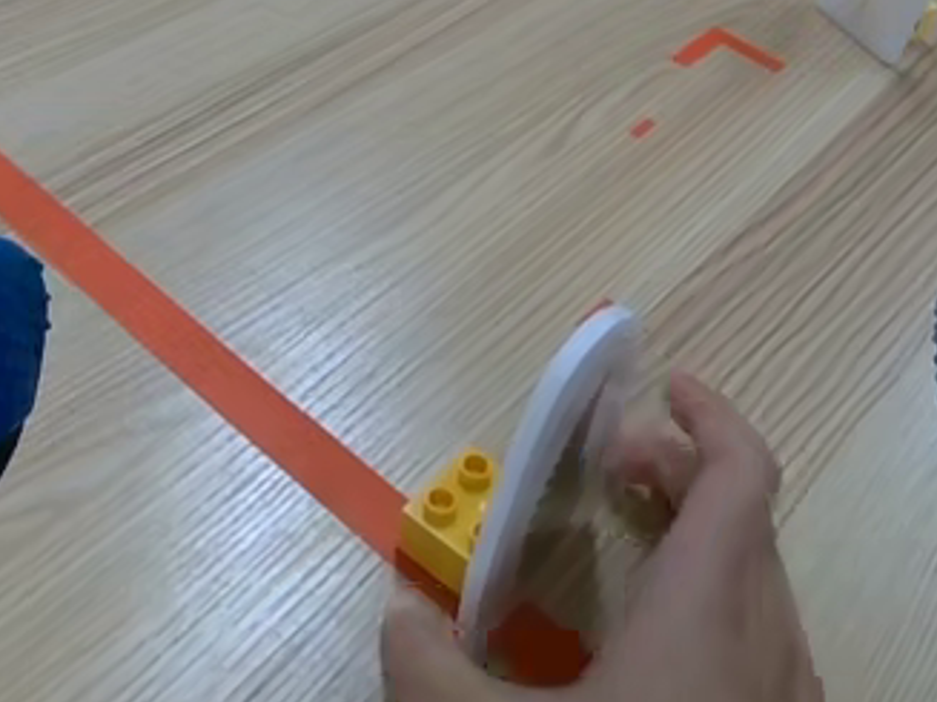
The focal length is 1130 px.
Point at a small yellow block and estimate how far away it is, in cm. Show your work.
Position in the image: (442, 517)
Opposite edges: (426, 569), (464, 452)
Apparent size = sqrt((464 - 426)^2 + (569 - 452)^2) = 123 px
Physical size ≈ 3.4 cm
Distance from the camera = focal length * physical size / apparent size = 1130 * 3.4 / 123 = 31.2 cm
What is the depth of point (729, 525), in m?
0.259
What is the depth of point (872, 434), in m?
0.377
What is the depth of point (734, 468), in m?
0.270
